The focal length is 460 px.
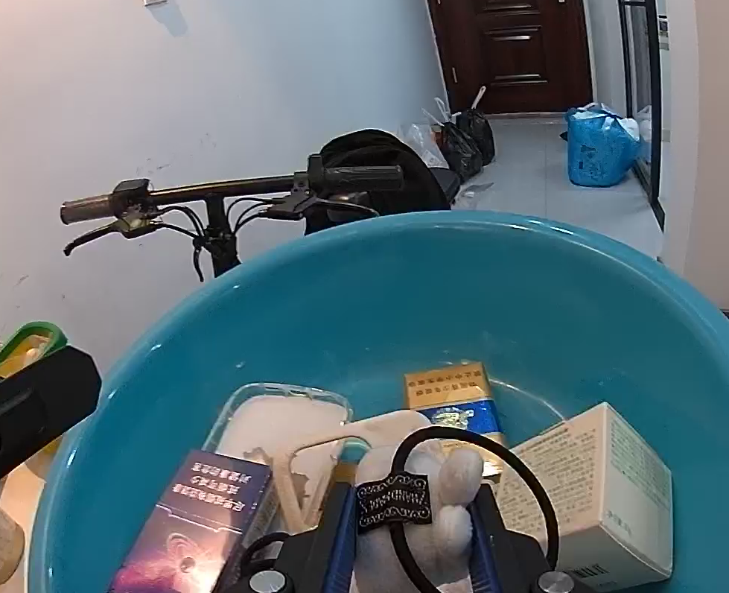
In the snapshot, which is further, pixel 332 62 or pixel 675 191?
pixel 332 62

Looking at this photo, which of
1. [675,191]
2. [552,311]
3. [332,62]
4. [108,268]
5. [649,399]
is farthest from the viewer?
[332,62]

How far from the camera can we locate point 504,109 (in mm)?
3501

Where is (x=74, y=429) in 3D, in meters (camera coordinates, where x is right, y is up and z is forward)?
(-0.168, -0.067, 0.217)

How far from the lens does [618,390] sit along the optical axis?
8.10 inches

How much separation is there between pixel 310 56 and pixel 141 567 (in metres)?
1.820

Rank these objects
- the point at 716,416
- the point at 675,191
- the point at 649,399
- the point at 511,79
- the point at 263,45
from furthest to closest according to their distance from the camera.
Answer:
the point at 511,79, the point at 263,45, the point at 675,191, the point at 649,399, the point at 716,416

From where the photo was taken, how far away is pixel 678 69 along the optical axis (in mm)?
957

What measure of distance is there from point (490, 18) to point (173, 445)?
381.9cm

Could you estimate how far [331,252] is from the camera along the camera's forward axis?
0.306 m

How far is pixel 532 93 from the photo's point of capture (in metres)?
3.335

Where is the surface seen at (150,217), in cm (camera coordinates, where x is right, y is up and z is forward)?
(-28.1, 11.3, 55.4)

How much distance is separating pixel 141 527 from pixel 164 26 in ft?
3.950

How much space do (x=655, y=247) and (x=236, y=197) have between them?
168.7cm

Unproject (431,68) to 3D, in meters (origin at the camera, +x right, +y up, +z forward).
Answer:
(0.457, 1.745, 3.139)

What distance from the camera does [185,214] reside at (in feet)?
1.920

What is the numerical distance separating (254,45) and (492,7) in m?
2.612

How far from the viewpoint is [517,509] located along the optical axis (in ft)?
0.465

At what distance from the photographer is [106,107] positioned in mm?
848

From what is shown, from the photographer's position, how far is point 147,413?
248 millimetres

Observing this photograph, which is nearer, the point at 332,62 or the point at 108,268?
the point at 108,268

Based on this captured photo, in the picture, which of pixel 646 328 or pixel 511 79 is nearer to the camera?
pixel 646 328

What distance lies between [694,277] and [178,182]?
4.834 ft
